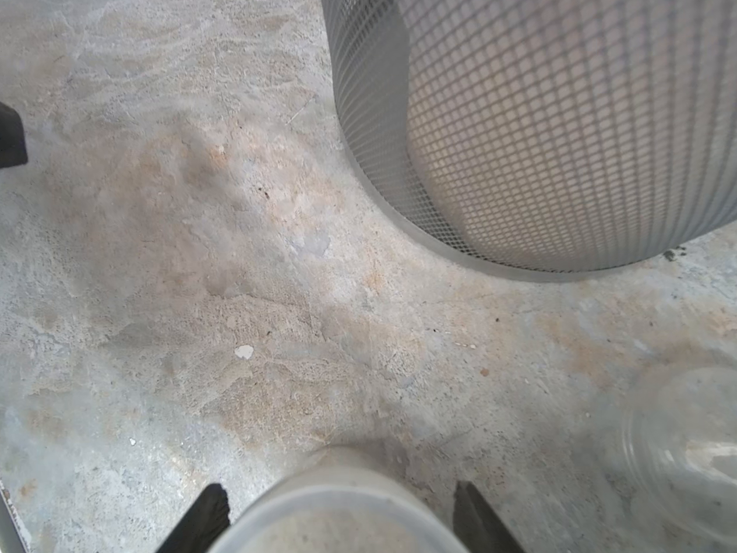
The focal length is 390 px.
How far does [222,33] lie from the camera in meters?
0.258

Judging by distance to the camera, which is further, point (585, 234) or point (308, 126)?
point (308, 126)

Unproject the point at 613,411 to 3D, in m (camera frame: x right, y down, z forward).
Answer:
(0.111, 0.058, 0.190)

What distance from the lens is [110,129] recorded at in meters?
0.236

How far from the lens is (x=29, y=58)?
0.834 feet

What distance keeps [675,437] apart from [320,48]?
272 millimetres

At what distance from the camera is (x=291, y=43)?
254mm

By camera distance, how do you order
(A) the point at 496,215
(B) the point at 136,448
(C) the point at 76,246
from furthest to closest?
(C) the point at 76,246 > (B) the point at 136,448 > (A) the point at 496,215

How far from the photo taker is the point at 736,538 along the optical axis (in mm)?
176

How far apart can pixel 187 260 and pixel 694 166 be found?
0.212 m

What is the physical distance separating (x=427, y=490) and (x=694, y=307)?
15.2cm

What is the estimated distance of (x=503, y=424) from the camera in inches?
7.37

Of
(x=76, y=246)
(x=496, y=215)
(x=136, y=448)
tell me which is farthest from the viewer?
(x=76, y=246)

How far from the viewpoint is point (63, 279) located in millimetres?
207

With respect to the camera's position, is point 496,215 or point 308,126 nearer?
point 496,215

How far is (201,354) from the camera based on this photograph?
196 mm

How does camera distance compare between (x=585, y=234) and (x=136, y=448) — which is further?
(x=136, y=448)

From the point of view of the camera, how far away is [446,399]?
0.623 feet

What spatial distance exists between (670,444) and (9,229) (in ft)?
1.190

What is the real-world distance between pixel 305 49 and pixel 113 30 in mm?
141

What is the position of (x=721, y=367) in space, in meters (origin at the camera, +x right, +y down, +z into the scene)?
(0.161, 0.039, 0.196)

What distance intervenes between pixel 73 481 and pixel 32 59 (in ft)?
0.865

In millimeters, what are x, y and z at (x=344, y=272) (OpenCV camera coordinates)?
(-14, -2, 208)
